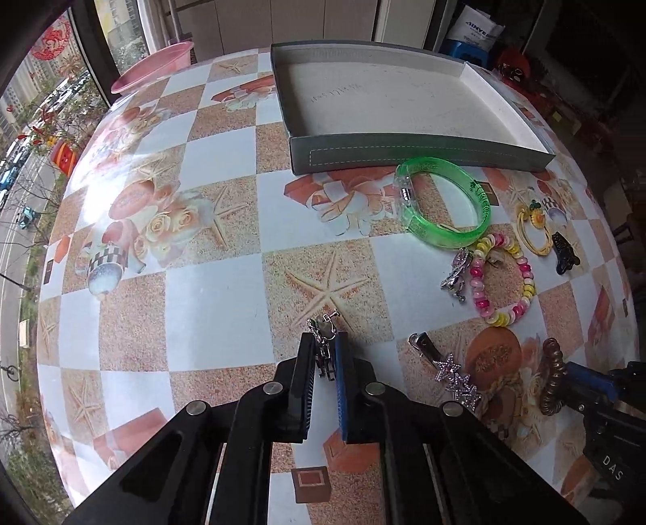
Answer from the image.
Of the silver earring at pixel (324, 334) and the spot at (302, 396), is the latter farther from the camera? Yes or no? no
The spot at (405, 484) and the spot at (229, 301): which one is nearer to the camera? The spot at (405, 484) is nearer.
i need the depth for the spot at (449, 345) It's roughly 13.1cm from the lens.
Depth to the spot at (131, 324), please. It's about 12.3cm away.
Identify the one closer to the camera: the spot at (154, 131) or the spot at (267, 425). The spot at (267, 425), I think.
What distance separates the spot at (405, 484) from the silver earring at pixel (324, 334)? That's roughly 9.4cm.
